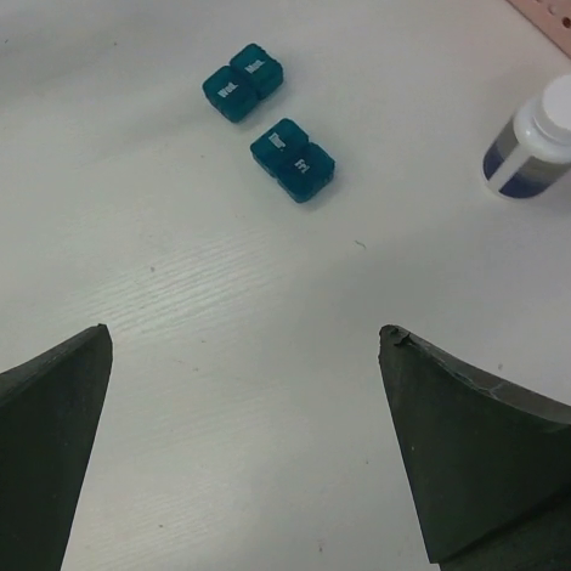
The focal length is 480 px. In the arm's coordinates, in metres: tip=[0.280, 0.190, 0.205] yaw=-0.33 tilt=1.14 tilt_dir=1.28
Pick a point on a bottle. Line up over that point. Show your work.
Bottle: at (557, 126)
Spot straight below the gripper: (274, 372)
Gap right in the image ≈ 0.168 m
Gap up in the image ≈ 0.129 m
Image right, in the arm's axes = (cos(yaw), sin(yaw)) = (cos(-0.33), sin(-0.33)) = (0.946, -0.324)
Image up, in the arm's axes = (-sin(yaw), cos(yaw)) = (0.324, 0.946)
Move = gap right × image right + gap up × image up = 0.168 × (0.946, -0.324) + 0.129 × (0.324, 0.946) = (0.201, 0.068) m
Goal = tip + move = (0.280, 0.190) + (0.201, 0.068) = (0.481, 0.258) m
Distance to move = √(0.201² + 0.068²) = 0.212 m
Lined up before moving (within 0.02 m)? 0.212 ≥ 0.02, so no
